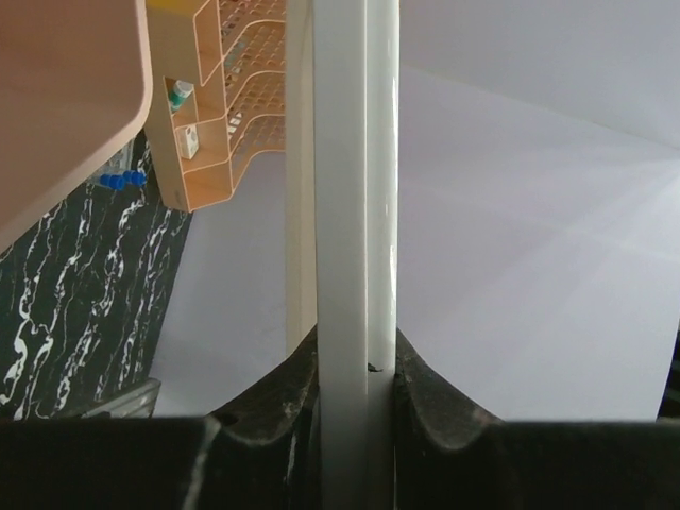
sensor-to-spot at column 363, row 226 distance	87 mm
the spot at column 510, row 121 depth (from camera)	928 mm
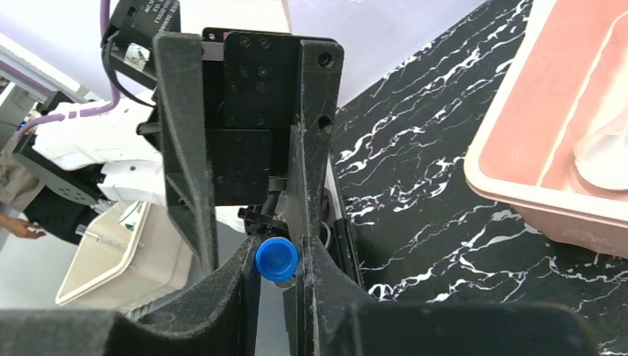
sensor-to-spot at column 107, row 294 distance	739 mm
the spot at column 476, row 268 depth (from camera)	420 mm
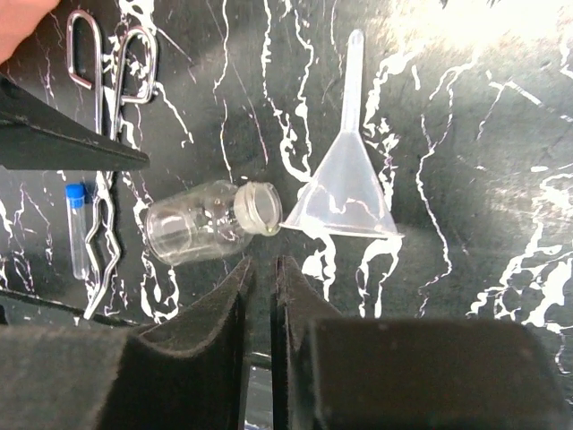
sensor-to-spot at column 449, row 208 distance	207 mm
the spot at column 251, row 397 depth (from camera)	310 mm
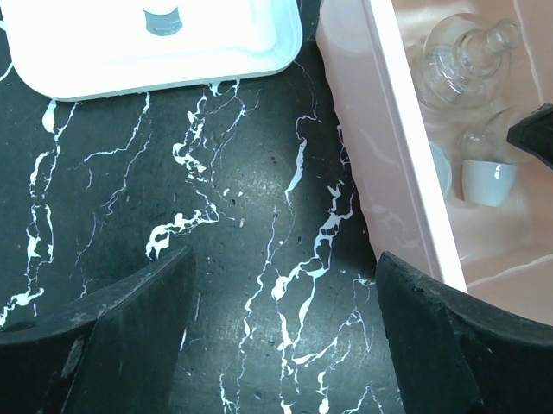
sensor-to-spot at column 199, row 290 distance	303 mm
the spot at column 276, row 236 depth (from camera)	315 mm
